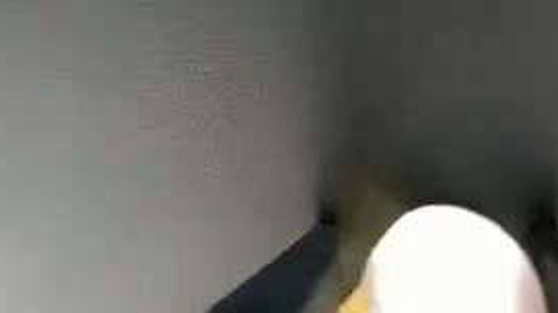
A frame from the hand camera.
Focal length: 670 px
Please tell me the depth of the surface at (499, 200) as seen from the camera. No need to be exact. Approx. 10 cm.
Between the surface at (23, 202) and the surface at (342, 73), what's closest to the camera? The surface at (342, 73).
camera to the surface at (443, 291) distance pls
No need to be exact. Approx. 9 cm.
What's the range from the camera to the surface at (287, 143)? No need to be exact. Approx. 10 cm.
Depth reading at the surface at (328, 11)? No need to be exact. Approx. 8 cm.
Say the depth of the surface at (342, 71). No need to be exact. Approx. 9 cm.
